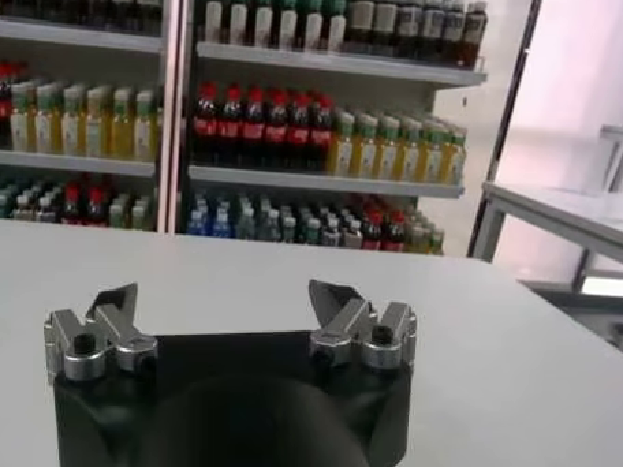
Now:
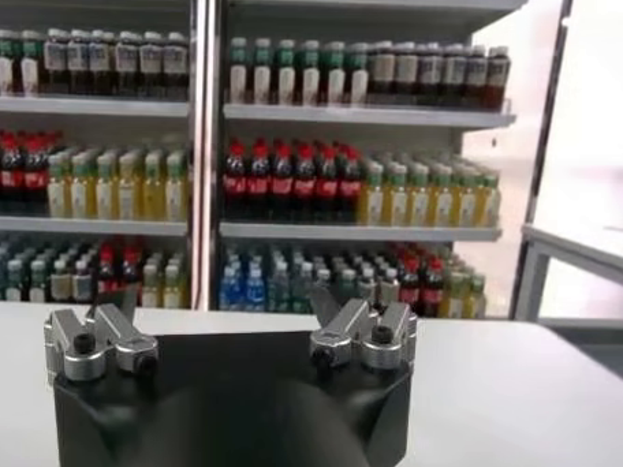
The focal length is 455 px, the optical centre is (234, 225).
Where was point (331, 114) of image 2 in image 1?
[306, 60]
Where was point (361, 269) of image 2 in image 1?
[326, 220]
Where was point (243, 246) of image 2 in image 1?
[212, 191]
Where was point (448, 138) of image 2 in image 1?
[421, 94]
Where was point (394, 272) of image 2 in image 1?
[358, 224]
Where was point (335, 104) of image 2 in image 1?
[311, 50]
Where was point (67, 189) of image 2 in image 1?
[31, 121]
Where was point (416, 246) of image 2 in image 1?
[381, 200]
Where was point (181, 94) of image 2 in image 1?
[153, 28]
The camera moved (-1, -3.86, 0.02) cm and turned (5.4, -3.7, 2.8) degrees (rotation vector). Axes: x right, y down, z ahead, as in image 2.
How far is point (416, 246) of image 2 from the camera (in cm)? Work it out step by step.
Match in image 1: (381, 200)
Lens distortion: small
Without the rotation = (381, 200) rotated by (-5.4, 3.7, -2.8) degrees = (414, 235)
Disparity in y = 235 - 246 = -11 px
Pixels from centre = 235 - 225 = 10 px
Depth = (focal length · move down - pixels from centre · move ahead) / disparity = (455 · (-3.86) - 10 · 0.02) / (-11) = (-1756.3 - 0.2) / (-11) = -1756.5 / (-11) = 159.7 cm
